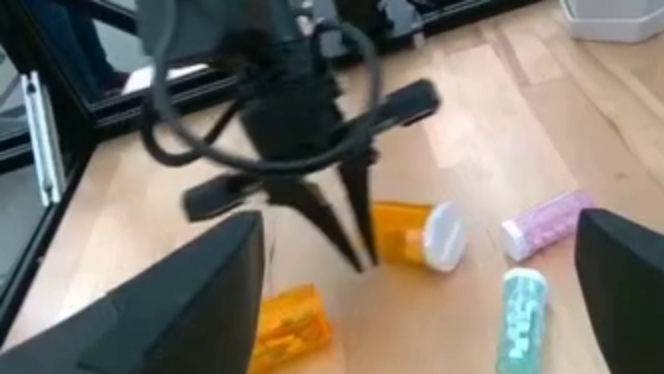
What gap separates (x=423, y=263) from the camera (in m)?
0.45

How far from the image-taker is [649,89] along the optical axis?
0.53 m

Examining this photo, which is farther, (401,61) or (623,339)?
(401,61)

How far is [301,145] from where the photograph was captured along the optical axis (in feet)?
1.30

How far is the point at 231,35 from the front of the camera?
13.34 inches

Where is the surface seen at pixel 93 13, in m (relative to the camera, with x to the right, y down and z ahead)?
(-0.269, -0.197, 0.726)

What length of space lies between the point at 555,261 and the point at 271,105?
0.695ft

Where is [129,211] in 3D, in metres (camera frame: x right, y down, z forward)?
(-0.200, 0.022, 0.653)

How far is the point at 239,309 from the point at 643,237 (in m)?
0.06

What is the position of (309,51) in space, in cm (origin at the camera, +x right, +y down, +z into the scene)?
(-1.4, -8.5, 39.6)

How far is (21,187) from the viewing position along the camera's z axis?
2701 millimetres

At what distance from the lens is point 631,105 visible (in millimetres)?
521

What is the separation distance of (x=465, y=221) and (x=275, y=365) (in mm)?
170

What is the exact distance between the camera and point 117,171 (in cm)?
73.1

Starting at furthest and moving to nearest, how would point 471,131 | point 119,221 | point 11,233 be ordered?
point 11,233, point 119,221, point 471,131

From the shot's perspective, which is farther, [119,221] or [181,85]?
[181,85]

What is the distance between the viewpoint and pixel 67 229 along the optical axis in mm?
664

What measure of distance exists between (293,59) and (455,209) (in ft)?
0.52

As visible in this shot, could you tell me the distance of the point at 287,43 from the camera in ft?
1.25

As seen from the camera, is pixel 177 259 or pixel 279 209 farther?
pixel 279 209

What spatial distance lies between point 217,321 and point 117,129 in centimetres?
77.0

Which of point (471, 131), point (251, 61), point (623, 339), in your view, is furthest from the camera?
point (471, 131)

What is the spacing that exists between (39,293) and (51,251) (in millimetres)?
62
